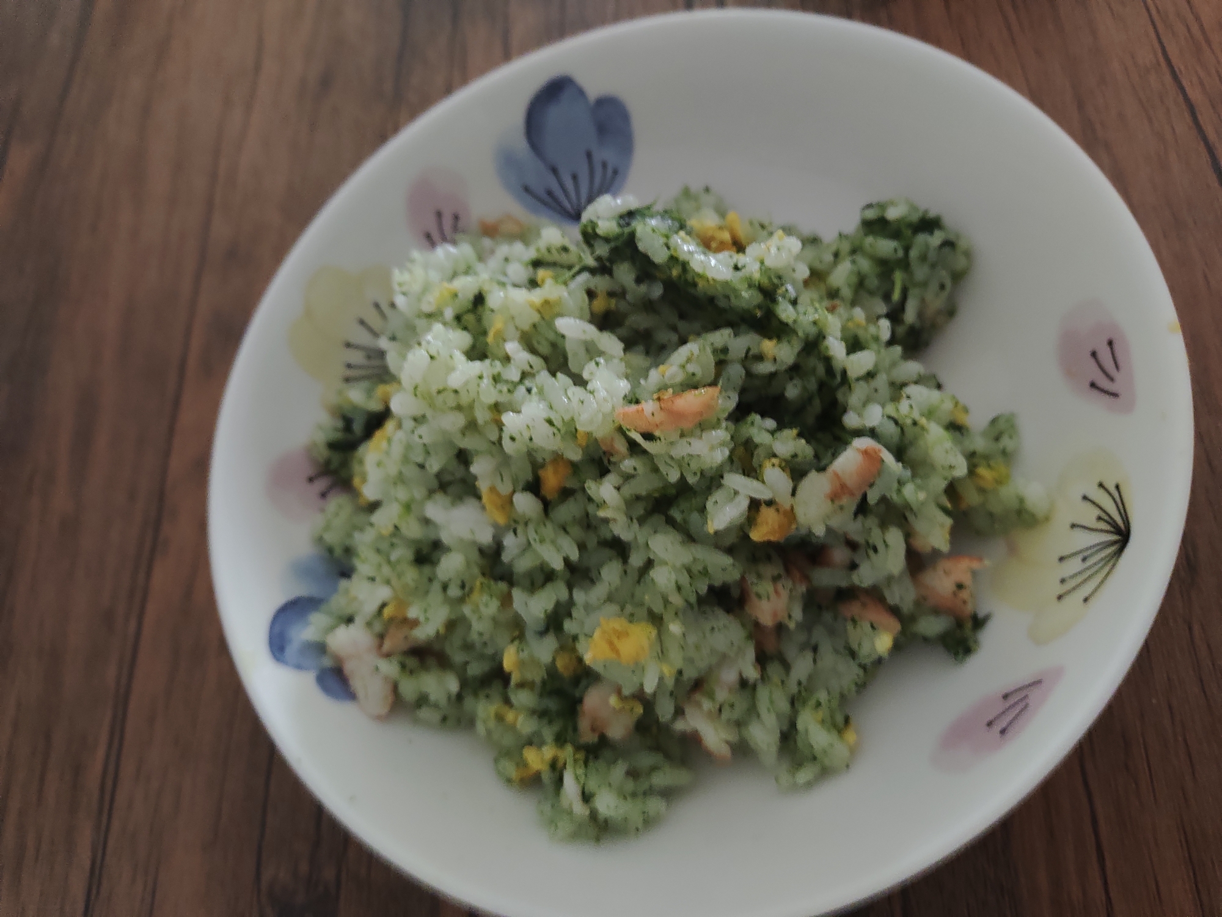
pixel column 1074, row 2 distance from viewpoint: 12 inches
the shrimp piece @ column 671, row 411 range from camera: 8 inches
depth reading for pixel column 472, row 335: 10 inches
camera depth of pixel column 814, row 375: 9 inches
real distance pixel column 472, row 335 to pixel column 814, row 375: 3 inches
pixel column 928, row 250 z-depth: 10 inches
